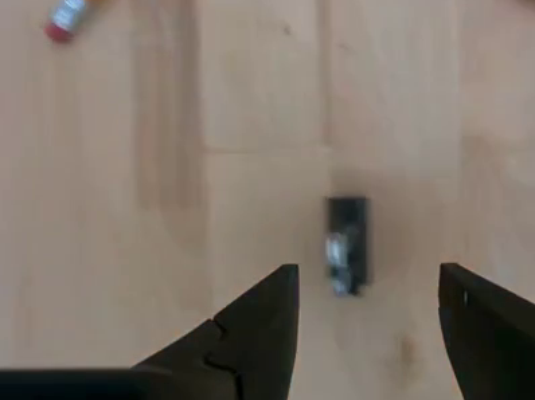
Q: I need the width of the small black clip.
A: The real width of the small black clip is roughly 1.5 centimetres.
Q: Please tell me how long the small black clip is.
A: In real life, the small black clip is about 3.6 centimetres long.
Q: Distance of the small black clip from the lens?
A: The camera sees the small black clip at a depth of 15.7 centimetres.
